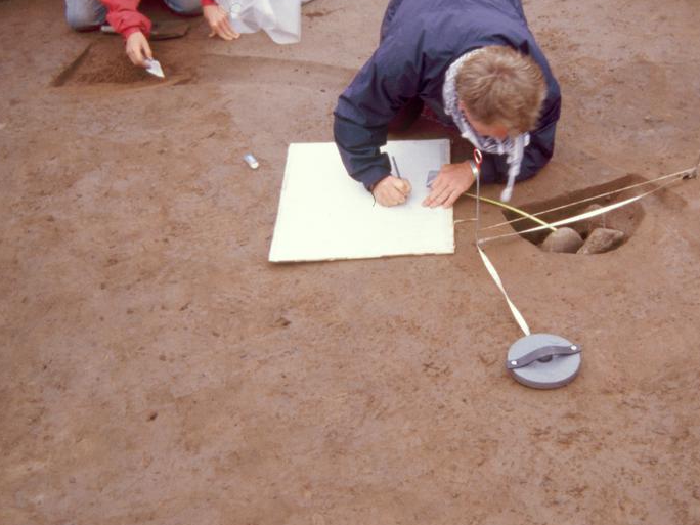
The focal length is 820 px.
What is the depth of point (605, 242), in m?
3.08
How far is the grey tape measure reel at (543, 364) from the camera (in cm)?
256.2
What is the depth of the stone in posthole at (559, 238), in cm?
310.4
